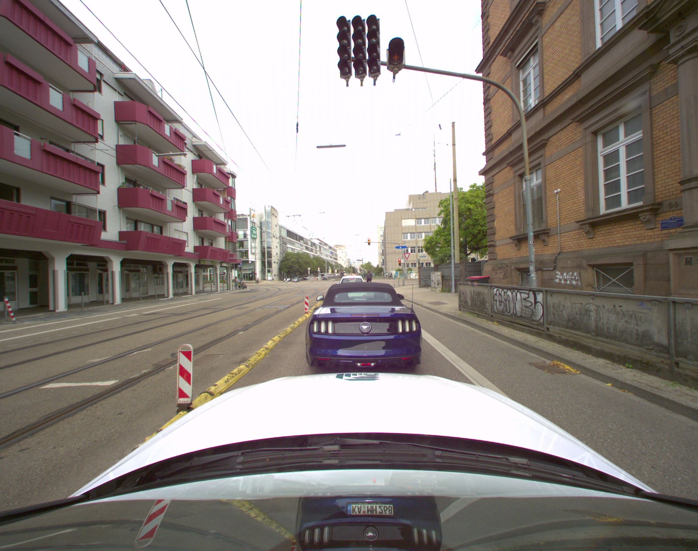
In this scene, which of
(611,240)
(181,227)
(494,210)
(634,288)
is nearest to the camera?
(634,288)

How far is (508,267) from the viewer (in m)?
10.7

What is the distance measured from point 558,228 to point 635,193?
207cm

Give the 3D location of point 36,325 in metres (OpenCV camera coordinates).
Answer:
(-12.19, 1.96, 10.02)

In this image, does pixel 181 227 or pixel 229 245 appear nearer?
pixel 181 227

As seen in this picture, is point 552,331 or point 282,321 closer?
point 552,331

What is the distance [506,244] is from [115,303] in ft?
73.7

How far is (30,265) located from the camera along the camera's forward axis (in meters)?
15.4

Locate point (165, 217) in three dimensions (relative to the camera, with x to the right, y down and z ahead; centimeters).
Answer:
(-1421, -422, 1972)

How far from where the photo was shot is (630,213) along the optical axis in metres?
6.27

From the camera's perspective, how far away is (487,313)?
7.71 m

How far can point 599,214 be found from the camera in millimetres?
6822

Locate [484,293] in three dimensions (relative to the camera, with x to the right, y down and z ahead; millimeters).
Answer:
(3881, 560, 7765)

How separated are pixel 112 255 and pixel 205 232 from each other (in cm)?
1078

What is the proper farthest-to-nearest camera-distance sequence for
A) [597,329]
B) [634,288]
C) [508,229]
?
1. [508,229]
2. [634,288]
3. [597,329]

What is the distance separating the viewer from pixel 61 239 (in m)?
12.3

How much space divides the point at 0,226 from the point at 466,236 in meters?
31.9

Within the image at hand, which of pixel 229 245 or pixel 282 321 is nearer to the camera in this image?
pixel 282 321

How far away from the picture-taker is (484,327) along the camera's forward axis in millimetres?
6849

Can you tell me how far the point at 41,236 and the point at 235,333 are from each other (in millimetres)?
11831

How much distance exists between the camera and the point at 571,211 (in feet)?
26.0

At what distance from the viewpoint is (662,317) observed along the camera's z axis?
11.2 feet

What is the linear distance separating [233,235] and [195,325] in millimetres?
26553
